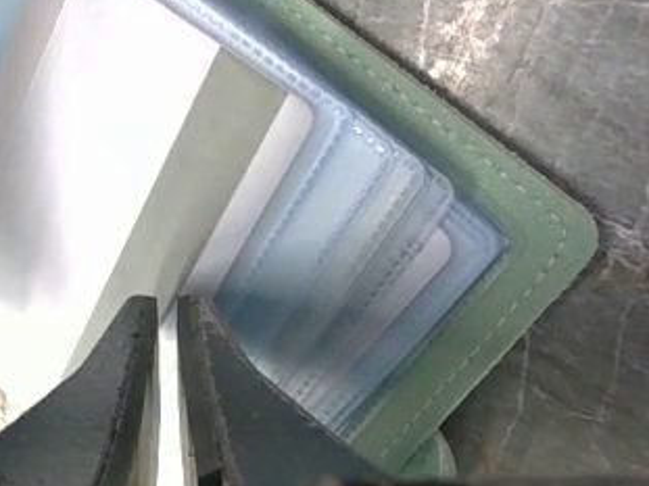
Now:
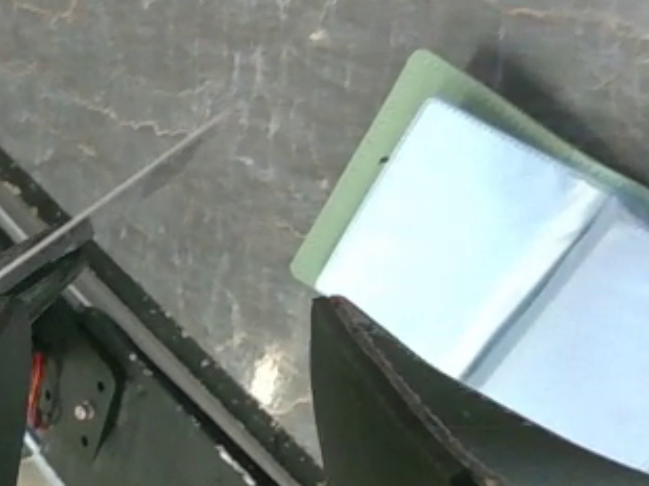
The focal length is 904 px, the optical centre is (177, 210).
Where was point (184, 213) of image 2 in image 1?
out of view
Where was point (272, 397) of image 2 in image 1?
out of view
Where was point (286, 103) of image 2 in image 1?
out of view
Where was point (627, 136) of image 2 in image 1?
out of view
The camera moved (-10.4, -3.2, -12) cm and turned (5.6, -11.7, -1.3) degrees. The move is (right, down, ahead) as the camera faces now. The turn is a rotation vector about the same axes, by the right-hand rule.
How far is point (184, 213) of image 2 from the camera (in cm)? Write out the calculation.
In image 1: out of view, so can't triangulate
Estimated depth ≈ 43.0 cm
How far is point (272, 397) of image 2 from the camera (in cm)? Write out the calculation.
In image 1: out of view, so can't triangulate
Estimated depth ≈ 39.9 cm
